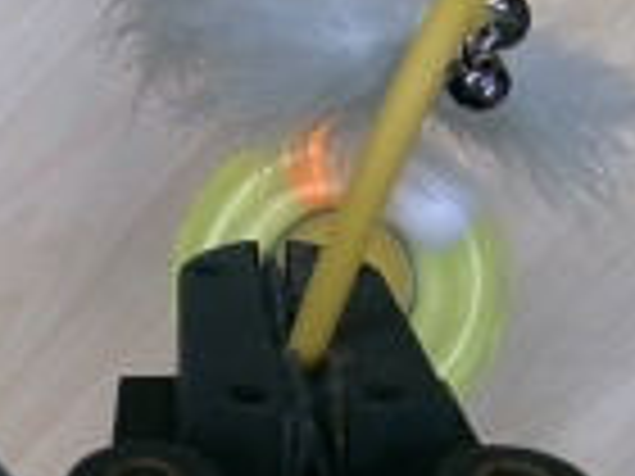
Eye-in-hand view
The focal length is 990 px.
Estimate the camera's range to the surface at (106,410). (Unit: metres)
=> 0.395 metres
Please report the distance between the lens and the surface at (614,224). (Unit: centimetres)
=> 37.4 centimetres
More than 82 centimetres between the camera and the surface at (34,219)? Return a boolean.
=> False
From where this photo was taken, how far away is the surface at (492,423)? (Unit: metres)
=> 0.384 metres
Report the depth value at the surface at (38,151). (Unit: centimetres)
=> 38.7 centimetres
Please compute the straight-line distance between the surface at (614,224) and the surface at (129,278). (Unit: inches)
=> 7.2 inches
